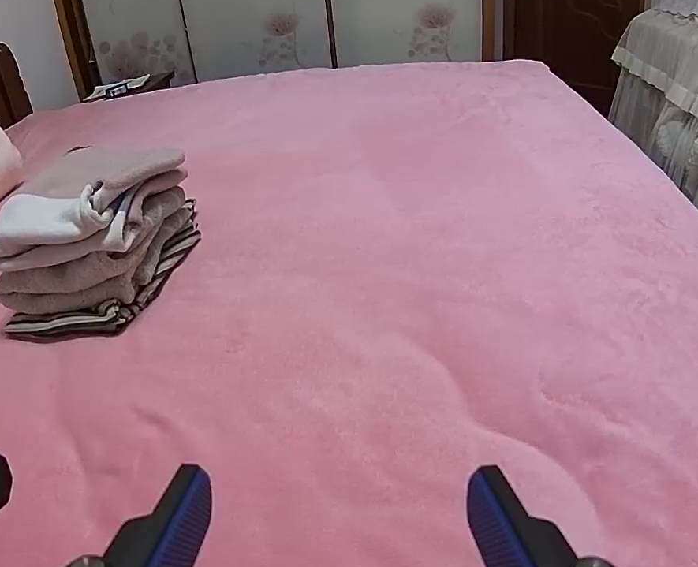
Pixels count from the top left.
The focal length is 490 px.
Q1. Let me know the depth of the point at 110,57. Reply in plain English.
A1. Seen from the camera, the point at 110,57 lies at a depth of 219.7 centimeters.

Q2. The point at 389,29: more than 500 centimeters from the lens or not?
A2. nope

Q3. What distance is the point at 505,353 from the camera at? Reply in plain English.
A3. Seen from the camera, the point at 505,353 lies at a depth of 46.8 centimeters.

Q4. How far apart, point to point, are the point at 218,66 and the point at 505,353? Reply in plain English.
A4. The distance separating the point at 218,66 and the point at 505,353 is roughly 226.4 centimeters.

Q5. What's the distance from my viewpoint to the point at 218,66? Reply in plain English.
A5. The photo places the point at 218,66 at a depth of 222.4 centimeters.

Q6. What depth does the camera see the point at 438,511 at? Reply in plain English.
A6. Relative to the camera, the point at 438,511 sits at a depth of 34.2 centimeters.

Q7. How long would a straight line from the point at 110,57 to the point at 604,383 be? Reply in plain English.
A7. The estimated distance from the point at 604,383 to the point at 110,57 is 269.9 centimeters.

